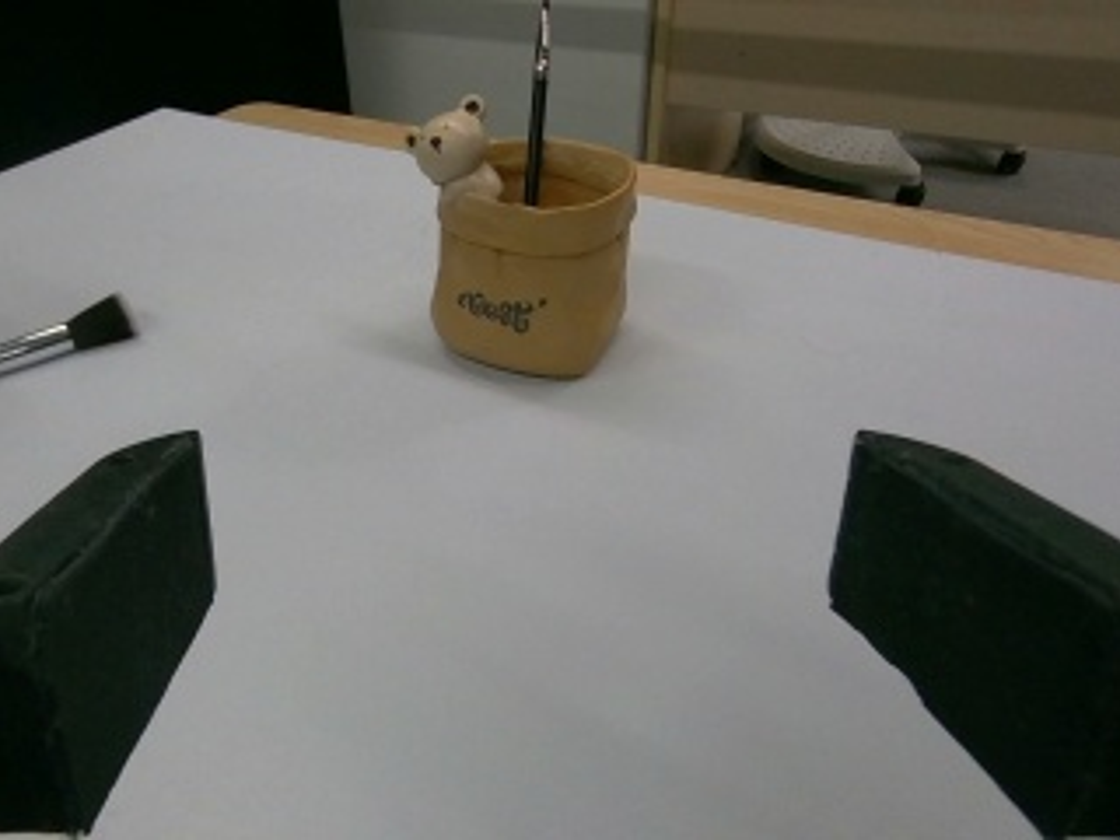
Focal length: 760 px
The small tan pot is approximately 0.073 meters in width.
